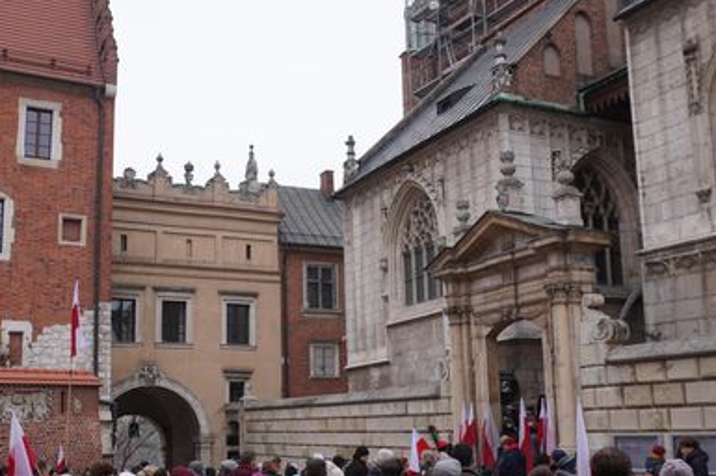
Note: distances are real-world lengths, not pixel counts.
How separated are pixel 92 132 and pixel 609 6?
16.7 m

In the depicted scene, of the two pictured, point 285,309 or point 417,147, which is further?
point 285,309

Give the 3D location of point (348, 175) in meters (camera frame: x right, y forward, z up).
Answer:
(-0.34, 30.56, 2.17)

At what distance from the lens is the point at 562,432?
49.2 ft

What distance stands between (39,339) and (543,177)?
52.0ft

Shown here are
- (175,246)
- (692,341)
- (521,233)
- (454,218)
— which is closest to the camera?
(692,341)

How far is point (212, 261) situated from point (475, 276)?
17.9m

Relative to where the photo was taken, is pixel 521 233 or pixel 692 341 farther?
pixel 521 233

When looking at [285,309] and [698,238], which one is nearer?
[698,238]

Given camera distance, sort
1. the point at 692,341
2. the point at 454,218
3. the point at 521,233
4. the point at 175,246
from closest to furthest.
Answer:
the point at 692,341, the point at 521,233, the point at 454,218, the point at 175,246

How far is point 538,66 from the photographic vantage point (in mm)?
23754

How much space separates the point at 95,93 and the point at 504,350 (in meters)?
16.5

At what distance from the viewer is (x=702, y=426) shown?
12698 mm

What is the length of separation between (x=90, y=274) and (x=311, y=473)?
21267mm

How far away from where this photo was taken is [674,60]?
18634 mm

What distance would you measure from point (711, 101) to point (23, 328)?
20.1 meters

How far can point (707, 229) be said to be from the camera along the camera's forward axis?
17.2 m

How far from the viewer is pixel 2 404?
19.2 meters

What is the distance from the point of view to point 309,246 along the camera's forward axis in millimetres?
36466

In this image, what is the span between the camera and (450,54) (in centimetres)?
3751

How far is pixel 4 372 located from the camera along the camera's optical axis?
19505 millimetres

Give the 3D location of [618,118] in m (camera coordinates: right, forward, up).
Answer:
(7.08, 23.96, 3.23)

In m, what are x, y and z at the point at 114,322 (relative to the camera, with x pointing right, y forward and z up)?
(-9.00, 31.29, -3.13)
